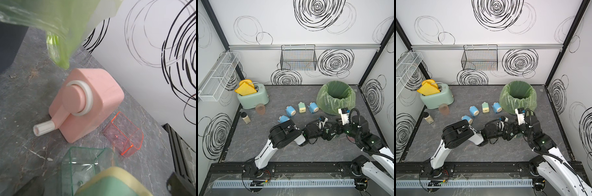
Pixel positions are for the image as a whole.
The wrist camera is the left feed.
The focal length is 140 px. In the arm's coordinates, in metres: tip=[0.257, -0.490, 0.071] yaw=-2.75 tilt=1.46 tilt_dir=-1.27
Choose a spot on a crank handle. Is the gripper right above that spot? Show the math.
Crank handle: at (74, 99)
Going straight down, the gripper lands at: (105, 181)
Error right in the picture ~ -0.038 m
Error up in the picture ~ 0.064 m
Picture right, in the arm's axes = (cos(yaw), sin(yaw)) = (cos(-2.75), sin(-2.75)) = (-0.924, -0.382)
Picture up, in the arm's axes = (-sin(yaw), cos(yaw)) = (0.382, -0.924)
Move = error right * picture right + error up * picture up = -0.038 * (-0.924, -0.382) + 0.064 * (0.382, -0.924) = (0.060, -0.045) m
Target = tip + move = (0.257, -0.490) + (0.060, -0.045) = (0.317, -0.535) m
Length of the move = sqrt(0.060**2 + (-0.045)**2) = 0.075 m
Lined up (within 0.02 m)? 0.075 >= 0.02, so no
